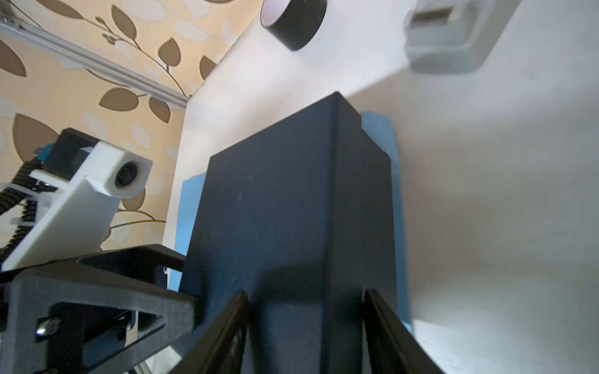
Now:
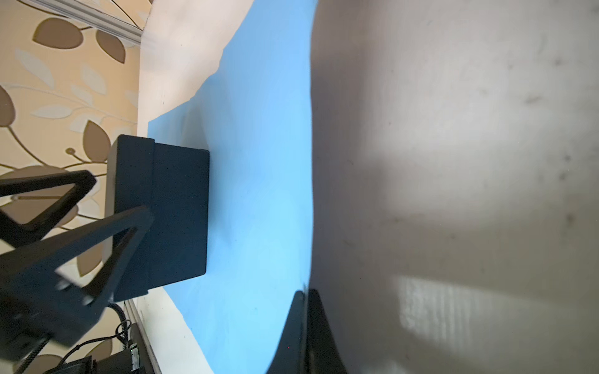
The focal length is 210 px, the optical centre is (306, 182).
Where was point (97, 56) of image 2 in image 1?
[147, 117]
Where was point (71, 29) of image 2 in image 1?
[130, 96]
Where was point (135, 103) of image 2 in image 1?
[172, 156]
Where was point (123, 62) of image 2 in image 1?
[167, 122]
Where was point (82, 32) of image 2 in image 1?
[139, 98]
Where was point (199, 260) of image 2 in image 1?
hidden
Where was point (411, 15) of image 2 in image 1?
[521, 96]
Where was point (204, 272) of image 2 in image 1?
hidden
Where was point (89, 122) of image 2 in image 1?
hidden
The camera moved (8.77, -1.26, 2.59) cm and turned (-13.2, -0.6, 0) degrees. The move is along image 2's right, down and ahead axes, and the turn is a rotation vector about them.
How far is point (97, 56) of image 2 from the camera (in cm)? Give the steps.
In image 1: (147, 117)
Lens distortion: small, but non-square pixels can throw off triangulation
Estimated depth ≈ 60.7 cm
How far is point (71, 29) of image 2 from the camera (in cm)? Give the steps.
In image 1: (130, 96)
Lens distortion: small, but non-square pixels can throw off triangulation
Estimated depth ≈ 57.2 cm
